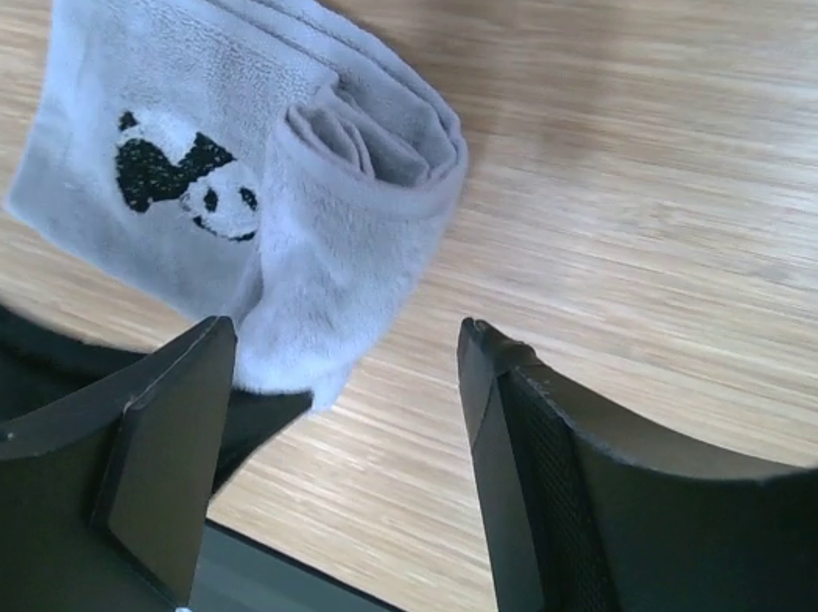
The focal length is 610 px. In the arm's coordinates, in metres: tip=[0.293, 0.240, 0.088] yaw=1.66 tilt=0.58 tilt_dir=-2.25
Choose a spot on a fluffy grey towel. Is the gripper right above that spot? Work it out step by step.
Fluffy grey towel: pixel (236, 151)
Going straight down, the gripper lands at: (392, 272)
Offset right in the picture ≈ -0.077 m
Offset up in the picture ≈ 0.015 m
Picture right, in the arm's axes = (cos(yaw), sin(yaw)) = (cos(1.66), sin(1.66)) = (-0.089, 0.996)
Picture up, in the arm's axes = (-sin(yaw), cos(yaw)) = (-0.996, -0.089)
Move = offset right × picture right + offset up × picture up = -0.077 × (-0.089, 0.996) + 0.015 × (-0.996, -0.089) = (-0.008, -0.078) m
Target = tip + move = (0.293, 0.240) + (-0.008, -0.078) = (0.285, 0.162) m
Length of the move = √((-0.008)² + (-0.078)²) = 0.078 m
Lined up (within 0.02 m)? 0.078 ≥ 0.02, so no
